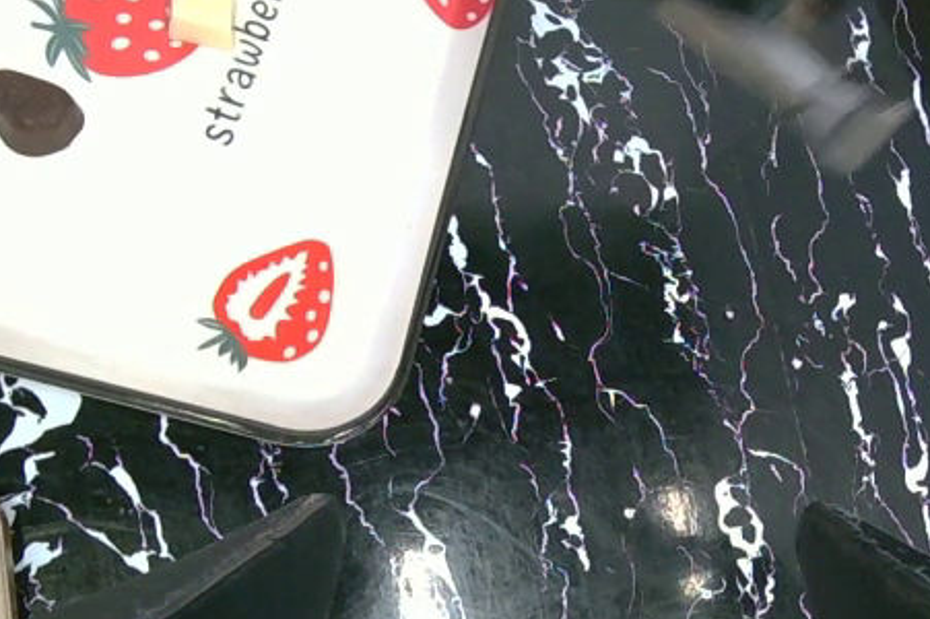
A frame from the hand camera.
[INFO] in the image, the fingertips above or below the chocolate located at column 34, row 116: Below.
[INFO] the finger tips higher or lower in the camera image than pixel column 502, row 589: Higher.
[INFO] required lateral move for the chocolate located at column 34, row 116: Left.
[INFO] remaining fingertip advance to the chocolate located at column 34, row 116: 21.0 cm.
